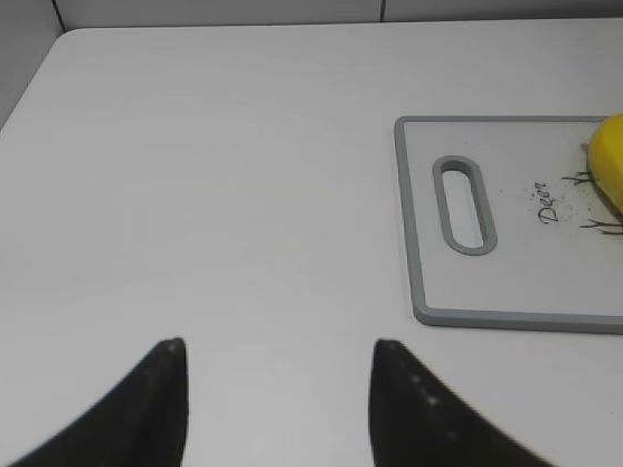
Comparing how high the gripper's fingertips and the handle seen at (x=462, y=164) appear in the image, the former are lower.
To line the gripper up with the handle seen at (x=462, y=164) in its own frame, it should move 16.5 cm to the right and 3.9 cm down.
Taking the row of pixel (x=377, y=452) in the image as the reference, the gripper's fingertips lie above it.
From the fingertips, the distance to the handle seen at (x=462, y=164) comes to 40.9 cm.
